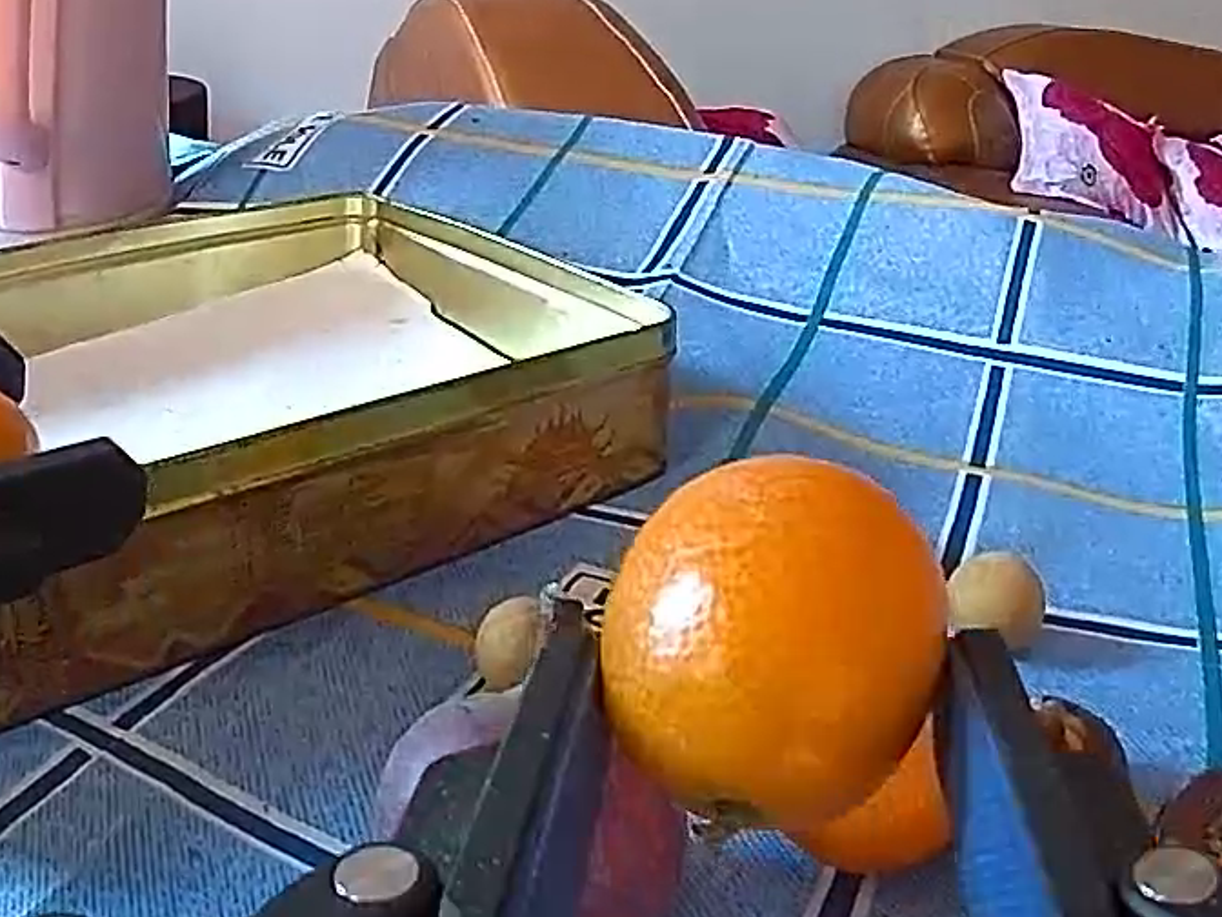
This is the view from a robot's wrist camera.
If you extend the line from the dimpled orange located at (x=775, y=601) through the small yellow fruit located at (x=999, y=594) beyond the small yellow fruit located at (x=999, y=594), does it keep heading left or right horizontally? Right.
Seen from the camera, does reaching the dimpled orange located at (x=775, y=601) from its right put the hand between the small yellow fruit located at (x=999, y=594) and the dimpled orange located at (x=775, y=601)? Yes.
